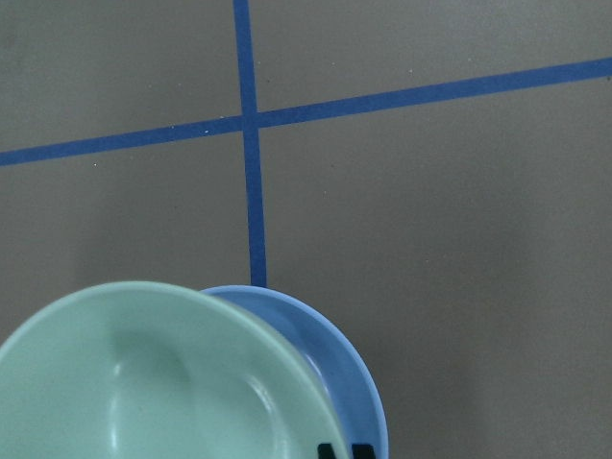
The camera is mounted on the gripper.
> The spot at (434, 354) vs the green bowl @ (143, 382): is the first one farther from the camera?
Yes
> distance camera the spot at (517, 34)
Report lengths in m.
The camera is separated from the spot at (517, 34) by 0.247 metres.
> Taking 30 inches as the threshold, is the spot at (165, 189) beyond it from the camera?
No
